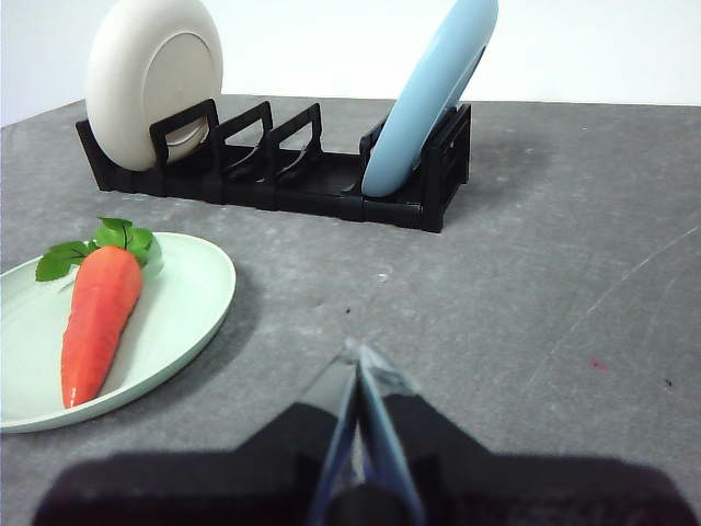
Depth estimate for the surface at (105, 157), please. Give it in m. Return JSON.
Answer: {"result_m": 0.537}
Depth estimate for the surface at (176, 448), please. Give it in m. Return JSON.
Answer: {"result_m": 0.262}
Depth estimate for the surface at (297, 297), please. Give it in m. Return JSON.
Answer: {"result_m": 0.365}
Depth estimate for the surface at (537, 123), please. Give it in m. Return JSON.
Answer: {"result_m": 0.631}
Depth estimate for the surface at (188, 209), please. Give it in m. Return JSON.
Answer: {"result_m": 0.506}
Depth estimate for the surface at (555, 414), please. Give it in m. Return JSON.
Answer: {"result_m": 0.261}
